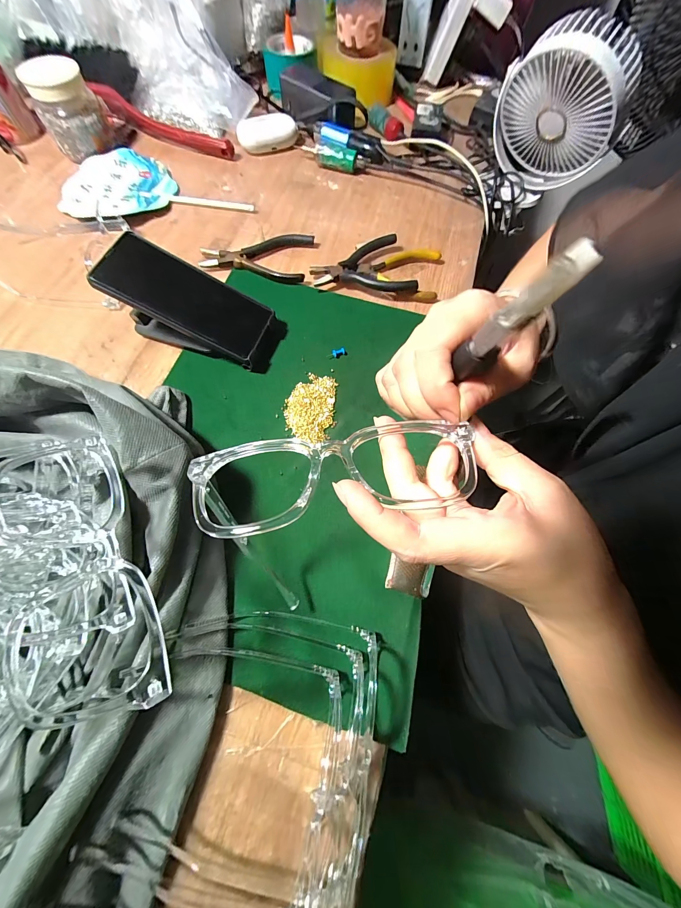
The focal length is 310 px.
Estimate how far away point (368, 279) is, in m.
0.380
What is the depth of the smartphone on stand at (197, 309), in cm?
35.1
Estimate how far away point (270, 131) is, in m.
0.477
